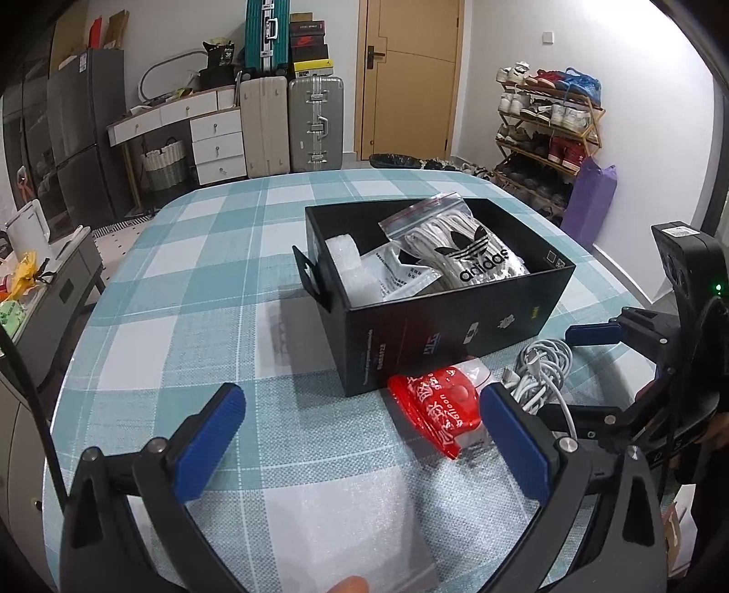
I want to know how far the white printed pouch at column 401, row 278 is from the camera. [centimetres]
20
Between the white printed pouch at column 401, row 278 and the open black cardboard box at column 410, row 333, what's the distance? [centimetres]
7
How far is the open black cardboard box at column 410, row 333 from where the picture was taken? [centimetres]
14
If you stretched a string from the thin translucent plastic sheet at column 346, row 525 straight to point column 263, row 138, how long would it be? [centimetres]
189
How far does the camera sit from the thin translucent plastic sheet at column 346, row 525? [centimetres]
11
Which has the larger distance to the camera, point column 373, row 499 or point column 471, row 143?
point column 471, row 143
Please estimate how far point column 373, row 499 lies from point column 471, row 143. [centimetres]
265
